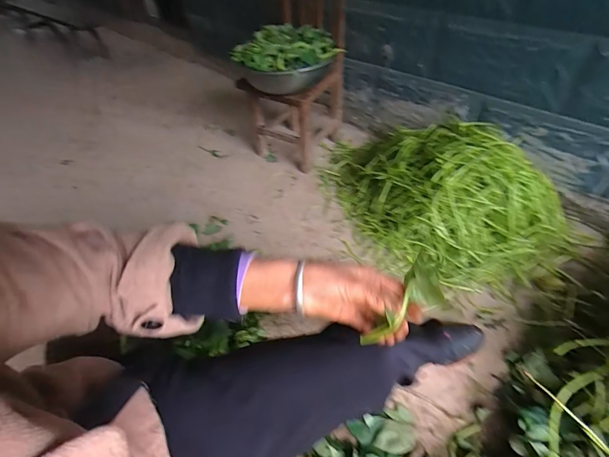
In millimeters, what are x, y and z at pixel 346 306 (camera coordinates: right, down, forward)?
(49, 91, 380)

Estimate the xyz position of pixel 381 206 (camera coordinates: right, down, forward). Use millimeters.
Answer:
(247, -69, 1052)

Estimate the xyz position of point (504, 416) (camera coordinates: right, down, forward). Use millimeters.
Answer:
(434, 409, 709)

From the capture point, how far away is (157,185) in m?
1.37

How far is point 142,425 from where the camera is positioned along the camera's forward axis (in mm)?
348

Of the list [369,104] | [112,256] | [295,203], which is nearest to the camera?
[112,256]

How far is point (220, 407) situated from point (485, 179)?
861 mm

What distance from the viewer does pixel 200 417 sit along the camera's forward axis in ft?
1.19

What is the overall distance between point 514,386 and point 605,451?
179mm

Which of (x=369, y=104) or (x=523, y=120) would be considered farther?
(x=369, y=104)

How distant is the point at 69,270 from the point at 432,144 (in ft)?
3.12

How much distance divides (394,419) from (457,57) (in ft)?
3.34

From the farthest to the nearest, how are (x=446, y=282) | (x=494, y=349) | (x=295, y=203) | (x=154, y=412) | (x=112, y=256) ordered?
(x=295, y=203) → (x=446, y=282) → (x=494, y=349) → (x=154, y=412) → (x=112, y=256)

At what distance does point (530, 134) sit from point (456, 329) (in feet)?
2.08

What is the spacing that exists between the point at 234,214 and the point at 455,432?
2.955 ft

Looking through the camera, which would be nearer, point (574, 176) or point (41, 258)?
point (41, 258)

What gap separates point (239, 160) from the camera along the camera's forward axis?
1.40 m

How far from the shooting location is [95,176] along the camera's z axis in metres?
1.43

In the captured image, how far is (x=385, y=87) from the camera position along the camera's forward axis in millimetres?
1229

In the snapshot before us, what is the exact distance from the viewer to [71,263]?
274 millimetres

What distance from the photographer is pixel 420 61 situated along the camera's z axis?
1.08 meters

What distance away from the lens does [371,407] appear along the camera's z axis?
41.6 centimetres
